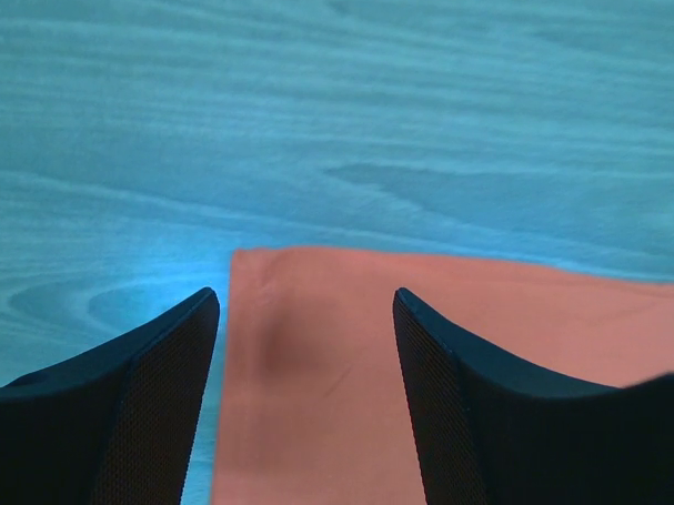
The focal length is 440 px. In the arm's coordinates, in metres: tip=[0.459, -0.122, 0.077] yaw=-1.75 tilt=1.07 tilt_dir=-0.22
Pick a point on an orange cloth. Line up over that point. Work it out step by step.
Orange cloth: pixel (314, 421)
Where the gripper would land: (299, 306)
Gap right in the picture ≈ 0.007 m
Gap up in the picture ≈ -0.053 m
Picture right, in the arm's axes = (cos(yaw), sin(yaw)) = (cos(-1.75), sin(-1.75)) = (-0.178, -0.984)
Picture up, in the arm's axes = (-sin(yaw), cos(yaw)) = (0.984, -0.178)
Move = gap right · picture right + gap up · picture up = 0.007 · (-0.178, -0.984) + (-0.053) · (0.984, -0.178) = (-0.053, 0.003) m
Goal = tip + move = (0.459, -0.122) + (-0.053, 0.003) = (0.406, -0.119) m
Length of the move = √((-0.053)² + 0.003²) = 0.053 m
Lined up before the move (within 0.02 m)? 0.053 ≥ 0.02, so no
